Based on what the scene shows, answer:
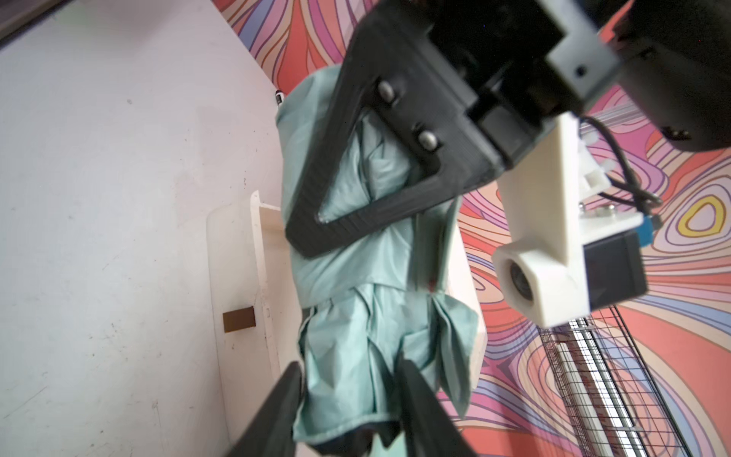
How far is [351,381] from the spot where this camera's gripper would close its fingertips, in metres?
0.004

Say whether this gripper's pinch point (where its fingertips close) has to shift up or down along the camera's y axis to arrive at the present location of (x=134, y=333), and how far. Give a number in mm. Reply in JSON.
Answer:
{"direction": "down", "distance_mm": 37}

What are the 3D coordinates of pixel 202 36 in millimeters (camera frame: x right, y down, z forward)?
(-229, -272, 389)

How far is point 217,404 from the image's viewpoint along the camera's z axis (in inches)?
11.11

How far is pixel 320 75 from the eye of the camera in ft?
0.357

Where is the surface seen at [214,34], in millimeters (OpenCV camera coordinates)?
(-224, -292, 415)

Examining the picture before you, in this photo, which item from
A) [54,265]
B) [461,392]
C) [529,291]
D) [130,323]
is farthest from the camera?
[130,323]

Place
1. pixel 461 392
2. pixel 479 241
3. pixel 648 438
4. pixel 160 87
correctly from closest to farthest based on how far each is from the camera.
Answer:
1. pixel 461 392
2. pixel 160 87
3. pixel 648 438
4. pixel 479 241

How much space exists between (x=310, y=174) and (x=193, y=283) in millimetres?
262

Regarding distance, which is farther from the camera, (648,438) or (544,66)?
(648,438)

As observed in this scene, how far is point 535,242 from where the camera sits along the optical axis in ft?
0.413

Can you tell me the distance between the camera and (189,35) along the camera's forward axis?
369 millimetres

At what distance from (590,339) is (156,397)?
27.46 inches

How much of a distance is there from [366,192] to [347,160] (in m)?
0.014

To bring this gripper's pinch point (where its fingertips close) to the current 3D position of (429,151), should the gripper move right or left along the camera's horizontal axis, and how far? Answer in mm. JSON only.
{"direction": "right", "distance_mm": 27}

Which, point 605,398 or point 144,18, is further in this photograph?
point 605,398

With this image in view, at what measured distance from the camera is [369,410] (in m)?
0.092

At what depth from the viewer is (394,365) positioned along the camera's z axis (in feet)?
0.325

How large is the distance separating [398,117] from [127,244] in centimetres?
27.6

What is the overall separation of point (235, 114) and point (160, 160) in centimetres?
16.8

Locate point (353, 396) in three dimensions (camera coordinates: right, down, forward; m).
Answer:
(0.000, 0.055, 0.090)

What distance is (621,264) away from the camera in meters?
0.120

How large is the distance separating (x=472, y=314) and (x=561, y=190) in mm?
61

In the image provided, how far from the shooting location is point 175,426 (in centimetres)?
24.0

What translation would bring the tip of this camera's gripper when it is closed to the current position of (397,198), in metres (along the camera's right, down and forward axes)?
(0.016, -0.061, 0.000)

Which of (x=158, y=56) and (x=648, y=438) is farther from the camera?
(x=648, y=438)

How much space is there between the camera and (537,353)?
0.560 metres
